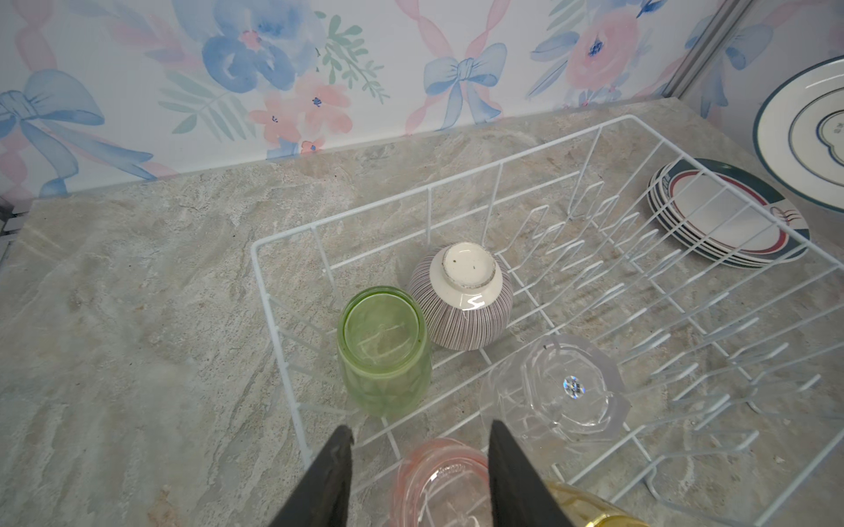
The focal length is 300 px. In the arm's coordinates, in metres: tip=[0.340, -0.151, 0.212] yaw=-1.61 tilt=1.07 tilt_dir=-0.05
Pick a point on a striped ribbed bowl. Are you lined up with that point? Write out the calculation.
Striped ribbed bowl: pixel (461, 290)
Where the gripper would land, going straight down: (407, 463)
Offset right in the image ≈ 0.046 m
Offset up in the image ≈ 0.121 m
Image right, in the arm's axes = (cos(yaw), sin(yaw)) = (cos(-1.61), sin(-1.61)) = (-0.039, -0.999)
Image up, in the arm's axes = (-sin(yaw), cos(yaw)) = (0.999, -0.039)
Move = offset right · image right + offset up · image up = 0.046 · (-0.039, -0.999) + 0.121 · (0.999, -0.039) = (0.119, -0.051) m
Goal = tip + move = (0.340, -0.151) + (0.119, -0.051) = (0.459, -0.202) m
Length of the move = √(0.119² + (-0.051)²) = 0.129 m
Lined up (within 0.02 m)? 0.129 ≥ 0.02, so no
